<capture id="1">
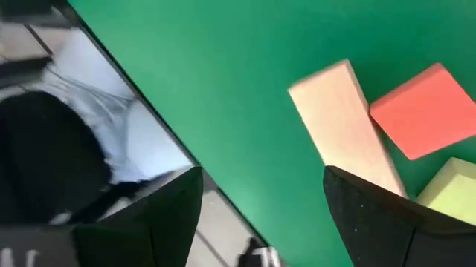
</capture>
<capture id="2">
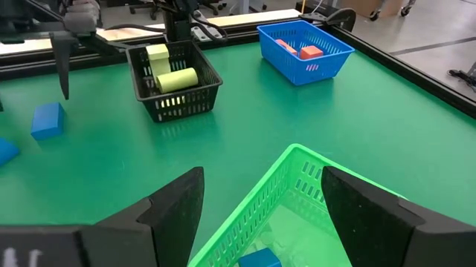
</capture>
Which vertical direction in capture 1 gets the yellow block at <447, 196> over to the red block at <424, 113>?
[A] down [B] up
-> [B] up
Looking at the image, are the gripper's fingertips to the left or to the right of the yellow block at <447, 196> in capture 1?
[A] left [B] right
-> [A] left
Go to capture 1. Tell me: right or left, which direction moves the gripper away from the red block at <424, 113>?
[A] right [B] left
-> [B] left
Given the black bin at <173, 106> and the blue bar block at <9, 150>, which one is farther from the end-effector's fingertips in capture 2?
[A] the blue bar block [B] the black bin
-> [A] the blue bar block
